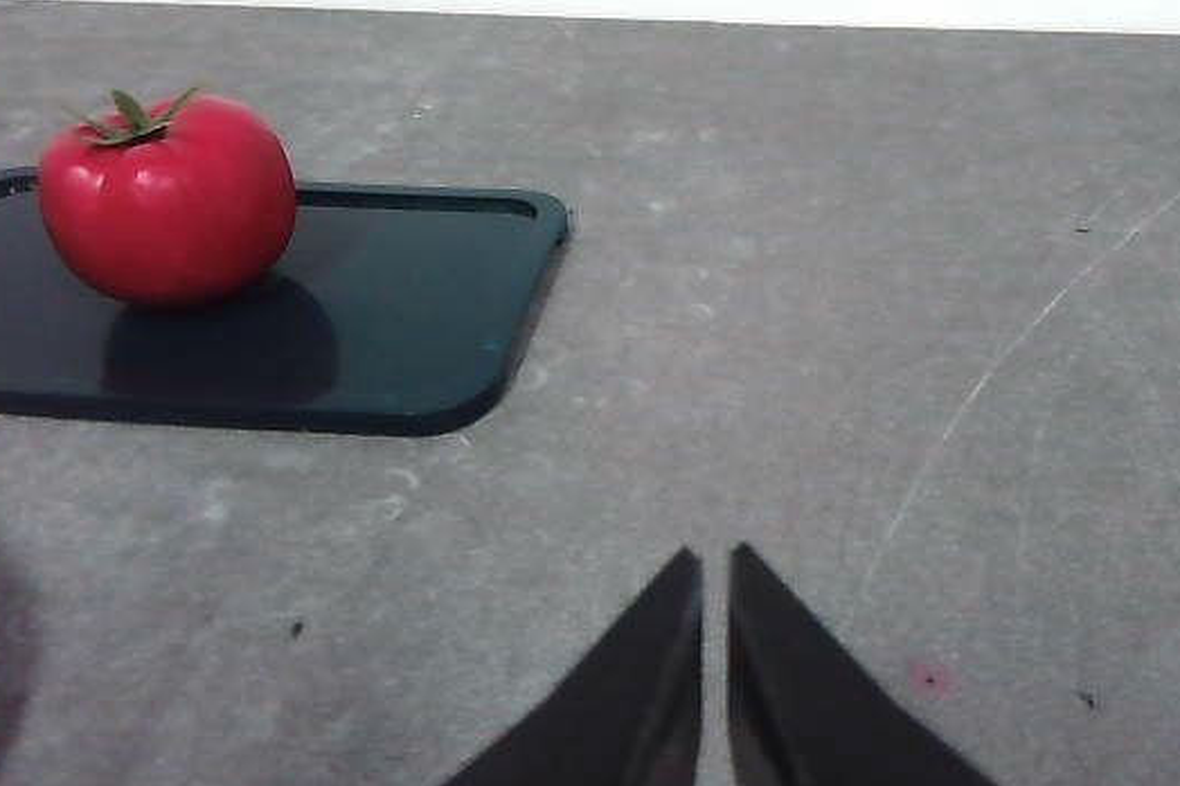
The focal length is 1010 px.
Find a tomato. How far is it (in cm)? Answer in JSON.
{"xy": [167, 199], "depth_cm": 34.1}
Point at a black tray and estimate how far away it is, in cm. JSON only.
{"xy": [388, 327], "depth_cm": 36.8}
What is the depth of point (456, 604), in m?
0.267
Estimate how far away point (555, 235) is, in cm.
42.3
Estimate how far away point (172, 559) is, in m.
0.278
